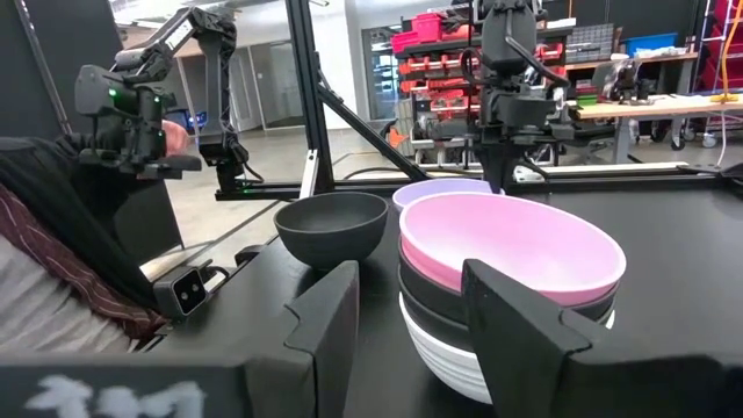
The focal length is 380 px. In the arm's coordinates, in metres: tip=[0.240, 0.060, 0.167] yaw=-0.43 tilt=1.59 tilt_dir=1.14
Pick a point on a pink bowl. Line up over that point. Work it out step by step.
Pink bowl: pixel (532, 239)
Where the gripper would land: below the picture
Error right in the picture: about 0.111 m
Error up in the picture: about 0.188 m
Picture right, in the arm's axes = (cos(yaw), sin(yaw)) = (cos(-0.43), sin(-0.43)) = (0.909, -0.417)
Picture up, in the arm's axes = (-sin(yaw), cos(yaw)) = (0.417, 0.909)
Move = error right * picture right + error up * picture up = 0.111 * (0.909, -0.417) + 0.188 * (0.417, 0.909) = (0.179, 0.125) m
New position = tip + move = (0.240, 0.060) + (0.179, 0.125) = (0.419, 0.185) m
Distance to move = sqrt(0.179^2 + 0.125^2) = 0.218 m
Lined up before the move (within 0.02 m)? 0.218 >= 0.02, so no
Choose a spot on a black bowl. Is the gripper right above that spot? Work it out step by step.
Black bowl: pixel (314, 238)
Where the gripper would land: below the picture
Error right in the picture: about -0.093 m
Error up in the picture: about 0.298 m
Picture right, in the arm's axes = (cos(yaw), sin(yaw)) = (cos(-0.43), sin(-0.43)) = (0.909, -0.417)
Picture up, in the arm's axes = (-sin(yaw), cos(yaw)) = (0.417, 0.909)
Move = error right * picture right + error up * picture up = -0.093 * (0.909, -0.417) + 0.298 * (0.417, 0.909) = (0.040, 0.310) m
New position = tip + move = (0.240, 0.060) + (0.040, 0.310) = (0.280, 0.370) m
Distance to move = sqrt(0.040^2 + 0.310^2) = 0.313 m
Lined up (within 0.02 m)? 0.313 >= 0.02, so no
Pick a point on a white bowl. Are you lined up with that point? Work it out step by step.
White bowl: pixel (453, 364)
Where the gripper would land: below the picture
Error right in the picture: about 0.025 m
Error up in the picture: about 0.092 m
Picture right, in the arm's axes = (cos(yaw), sin(yaw)) = (cos(-0.43), sin(-0.43)) = (0.909, -0.417)
Picture up, in the arm's axes = (-sin(yaw), cos(yaw)) = (0.417, 0.909)
Move = error right * picture right + error up * picture up = 0.025 * (0.909, -0.417) + 0.092 * (0.417, 0.909) = (0.061, 0.073) m
New position = tip + move = (0.240, 0.060) + (0.061, 0.073) = (0.301, 0.133) m
Distance to move = sqrt(0.061^2 + 0.073^2) = 0.095 m
Lined up (within 0.02 m)? 0.095 >= 0.02, so no
